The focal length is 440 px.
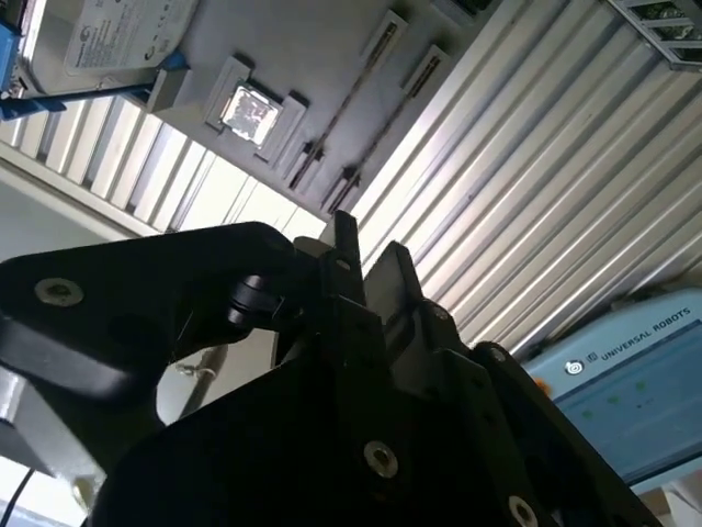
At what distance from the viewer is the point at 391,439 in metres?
0.067

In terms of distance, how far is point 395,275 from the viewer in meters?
0.143

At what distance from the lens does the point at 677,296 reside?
1.191ft

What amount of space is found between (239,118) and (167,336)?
28.0 cm

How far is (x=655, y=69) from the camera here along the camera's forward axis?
308mm

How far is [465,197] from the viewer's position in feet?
1.179

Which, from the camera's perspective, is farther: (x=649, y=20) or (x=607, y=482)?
(x=649, y=20)

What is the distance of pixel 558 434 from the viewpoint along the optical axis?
9.3 cm

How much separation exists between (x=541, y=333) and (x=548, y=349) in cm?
2.0

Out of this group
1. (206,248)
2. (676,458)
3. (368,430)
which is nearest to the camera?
(368,430)

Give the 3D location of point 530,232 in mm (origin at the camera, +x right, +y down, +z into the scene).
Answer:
(154, -26, 371)

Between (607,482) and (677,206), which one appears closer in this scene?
(607,482)

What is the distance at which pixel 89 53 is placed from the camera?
0.719ft

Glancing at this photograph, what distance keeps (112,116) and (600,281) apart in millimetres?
440

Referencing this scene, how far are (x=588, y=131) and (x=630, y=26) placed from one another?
0.071m

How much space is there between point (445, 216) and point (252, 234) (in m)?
0.282

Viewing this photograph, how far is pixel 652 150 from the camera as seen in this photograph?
0.334m

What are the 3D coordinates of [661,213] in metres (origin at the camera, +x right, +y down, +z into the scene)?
(0.260, -0.041, 0.358)

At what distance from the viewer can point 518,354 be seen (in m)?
0.432

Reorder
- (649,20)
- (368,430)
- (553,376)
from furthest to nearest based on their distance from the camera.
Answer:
(553,376) → (649,20) → (368,430)

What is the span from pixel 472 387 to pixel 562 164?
31.0 cm

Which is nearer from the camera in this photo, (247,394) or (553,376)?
(247,394)

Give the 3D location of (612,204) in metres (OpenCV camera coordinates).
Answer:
(0.217, -0.048, 0.356)
